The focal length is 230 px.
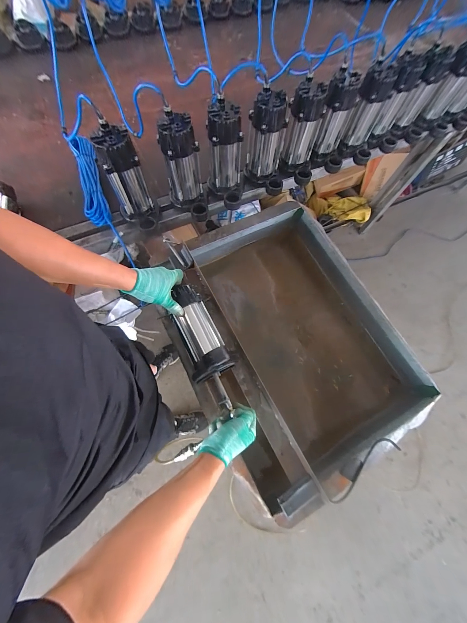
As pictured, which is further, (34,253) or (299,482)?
(299,482)

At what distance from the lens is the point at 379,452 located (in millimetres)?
563

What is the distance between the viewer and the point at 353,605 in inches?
41.26

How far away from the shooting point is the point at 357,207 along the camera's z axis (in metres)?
1.499

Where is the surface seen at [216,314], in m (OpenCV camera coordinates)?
(-0.049, 0.008, 0.651)

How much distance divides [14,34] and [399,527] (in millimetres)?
2700

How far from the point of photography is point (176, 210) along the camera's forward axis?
746mm

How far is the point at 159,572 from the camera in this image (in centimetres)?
29.1

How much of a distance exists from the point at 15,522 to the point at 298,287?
847mm

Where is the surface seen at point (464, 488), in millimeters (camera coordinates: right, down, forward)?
(1191, 911, 1186)

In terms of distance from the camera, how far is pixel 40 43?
85.7cm

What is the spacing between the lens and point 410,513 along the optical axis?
1141 millimetres

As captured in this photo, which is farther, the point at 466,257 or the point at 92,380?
the point at 466,257

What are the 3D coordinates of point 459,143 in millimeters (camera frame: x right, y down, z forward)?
(1443, -1072, 1467)

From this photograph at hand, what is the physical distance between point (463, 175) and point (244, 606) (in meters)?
2.900

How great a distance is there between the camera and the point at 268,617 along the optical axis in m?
1.010

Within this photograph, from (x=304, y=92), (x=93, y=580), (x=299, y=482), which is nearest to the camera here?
(x=93, y=580)

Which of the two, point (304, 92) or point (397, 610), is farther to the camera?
point (397, 610)

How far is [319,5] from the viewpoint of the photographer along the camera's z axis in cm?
114.1

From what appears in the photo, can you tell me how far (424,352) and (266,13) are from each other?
199.1 cm

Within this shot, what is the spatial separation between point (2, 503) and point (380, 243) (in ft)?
6.346

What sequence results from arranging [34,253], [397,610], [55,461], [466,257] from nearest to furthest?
[55,461]
[34,253]
[397,610]
[466,257]

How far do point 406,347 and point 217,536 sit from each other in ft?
3.960
